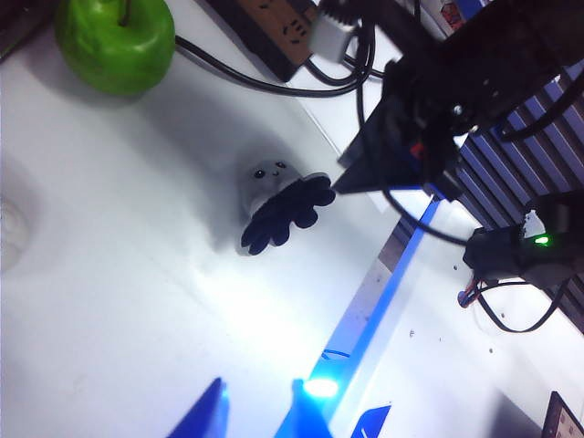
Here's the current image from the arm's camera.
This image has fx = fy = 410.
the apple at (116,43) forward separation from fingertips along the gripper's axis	9.2in
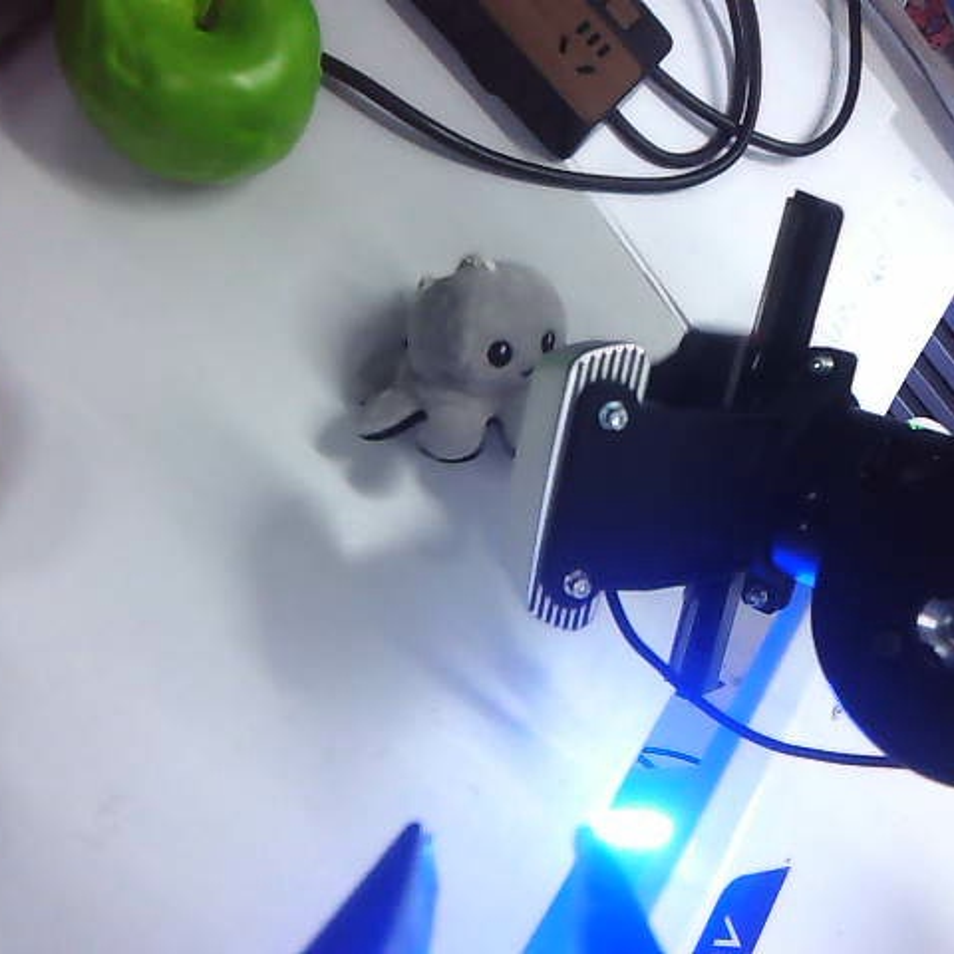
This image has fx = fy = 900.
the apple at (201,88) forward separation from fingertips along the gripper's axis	9.2in
